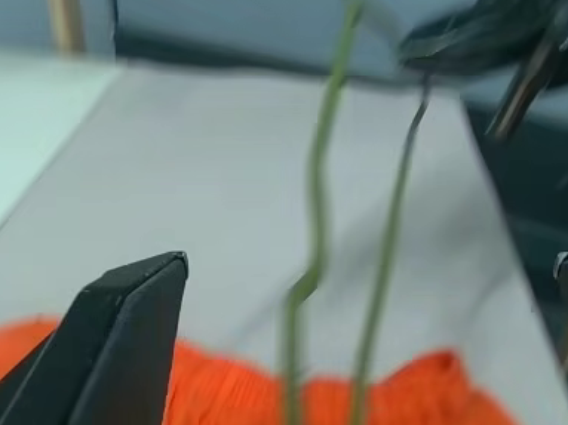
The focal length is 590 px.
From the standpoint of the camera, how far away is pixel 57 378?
6.6 cm

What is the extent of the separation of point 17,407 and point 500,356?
34.6 cm

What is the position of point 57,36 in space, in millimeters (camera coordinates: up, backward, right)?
(211, -724, -273)

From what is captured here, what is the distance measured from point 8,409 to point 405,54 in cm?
24.8

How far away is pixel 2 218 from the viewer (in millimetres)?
449

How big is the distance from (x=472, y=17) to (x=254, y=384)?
216 mm

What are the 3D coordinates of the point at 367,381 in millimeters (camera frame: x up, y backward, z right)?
(-93, -314, 45)

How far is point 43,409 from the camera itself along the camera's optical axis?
62mm

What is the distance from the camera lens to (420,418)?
292 mm

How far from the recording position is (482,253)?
1.457ft

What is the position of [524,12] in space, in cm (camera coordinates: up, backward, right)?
(9.5, -27.6, 11.4)

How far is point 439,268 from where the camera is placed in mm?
425

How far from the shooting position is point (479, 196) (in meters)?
0.507

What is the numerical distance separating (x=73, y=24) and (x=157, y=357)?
2.401 ft

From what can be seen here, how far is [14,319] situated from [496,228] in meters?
0.360

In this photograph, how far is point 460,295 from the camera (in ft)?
1.318

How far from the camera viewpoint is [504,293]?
0.406 metres
